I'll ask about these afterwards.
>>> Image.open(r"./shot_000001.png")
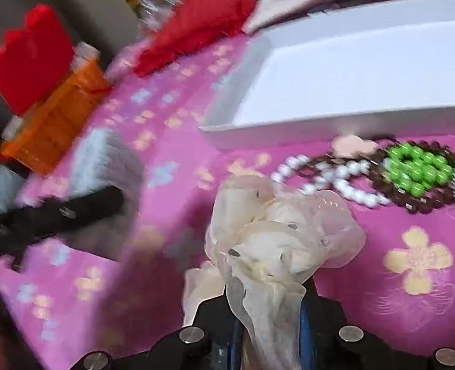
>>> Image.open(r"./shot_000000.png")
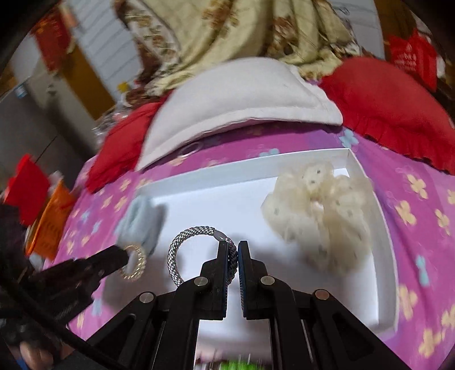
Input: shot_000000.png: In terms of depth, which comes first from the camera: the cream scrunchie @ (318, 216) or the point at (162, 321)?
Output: The point at (162, 321) is closest.
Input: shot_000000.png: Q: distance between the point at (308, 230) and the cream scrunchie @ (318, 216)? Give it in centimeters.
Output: Straight line: 1.7 centimetres.
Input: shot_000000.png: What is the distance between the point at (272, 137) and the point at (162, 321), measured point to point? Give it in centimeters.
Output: Around 29.9 centimetres, point to point.
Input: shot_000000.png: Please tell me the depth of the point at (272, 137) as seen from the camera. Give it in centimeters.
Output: Approximately 28.6 centimetres.
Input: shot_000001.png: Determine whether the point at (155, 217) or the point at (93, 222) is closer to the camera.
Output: The point at (93, 222) is nearer.
